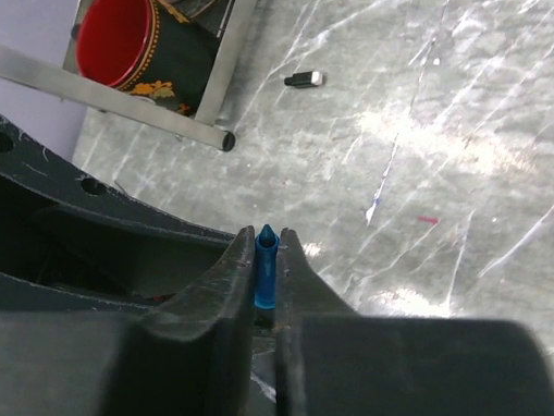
How far back from the spot at pixel (154,272) is the spot at pixel (336,34) along the optical axis?
A. 0.405 meters
B. 0.127 meters
C. 0.071 meters
D. 0.227 meters
-> D
Estimate the distance from the camera to the spot at pixel (318,75).
A. 0.625 meters
B. 0.401 meters
C. 0.974 meters
-> B
Which is further into the scene, the spot at pixel (373,244) or the spot at pixel (223,105)?
A. the spot at pixel (373,244)
B. the spot at pixel (223,105)
-> B
Tell me the distance between the spot at pixel (154,272) and the spot at pixel (78,224).
A. 0.037 meters
B. 0.024 meters
-> A
